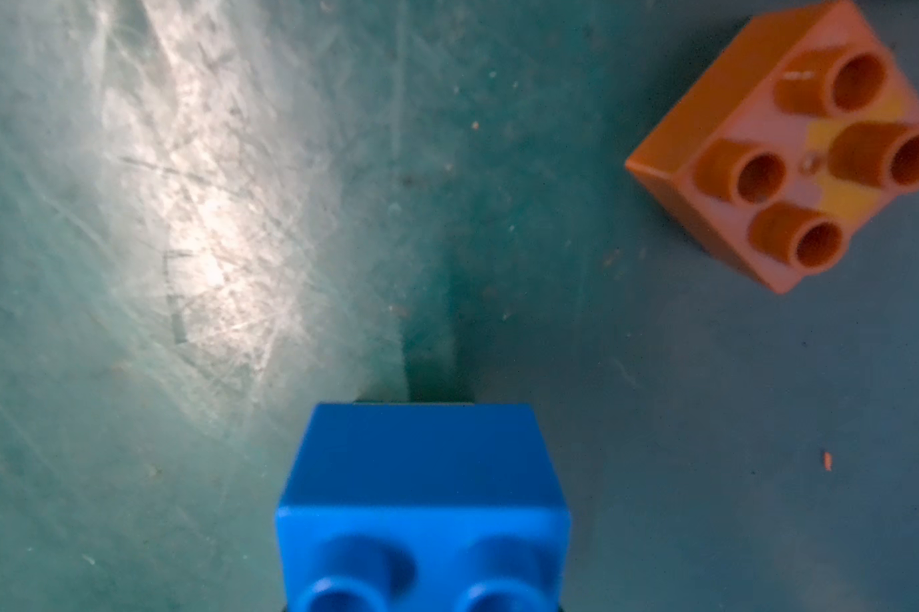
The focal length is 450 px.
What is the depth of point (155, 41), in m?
0.081
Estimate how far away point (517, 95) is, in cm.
8.5
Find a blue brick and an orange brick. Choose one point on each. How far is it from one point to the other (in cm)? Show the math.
Blue brick: at (422, 508), depth ~ 6.2 cm
Orange brick: at (800, 135), depth ~ 7.2 cm
Gap in the image plane ~ 8.0 cm
Depth gap = 7.2 - 6.2 = 1.0 cm
Distance = sqrt(gap in the image plane**2 + depth gap**2) = sqrt(8.0**2 + 1.0**2) = 8.1 cm
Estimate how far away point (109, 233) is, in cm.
9.5
